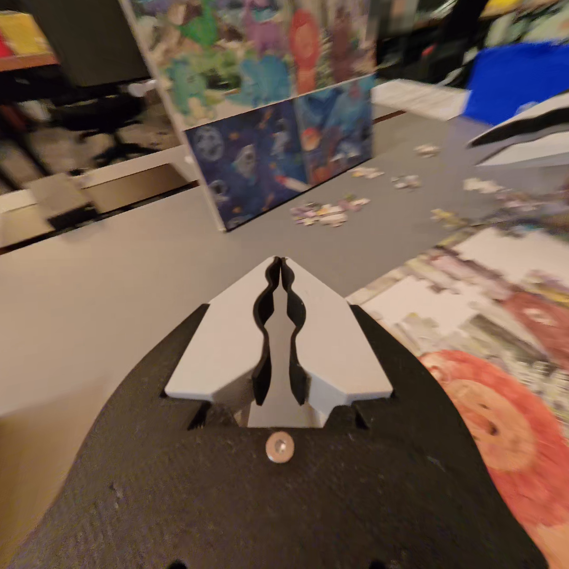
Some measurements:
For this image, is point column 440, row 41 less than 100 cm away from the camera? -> No.
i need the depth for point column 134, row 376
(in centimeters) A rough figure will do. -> 7
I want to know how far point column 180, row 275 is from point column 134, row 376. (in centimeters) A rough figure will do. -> 21
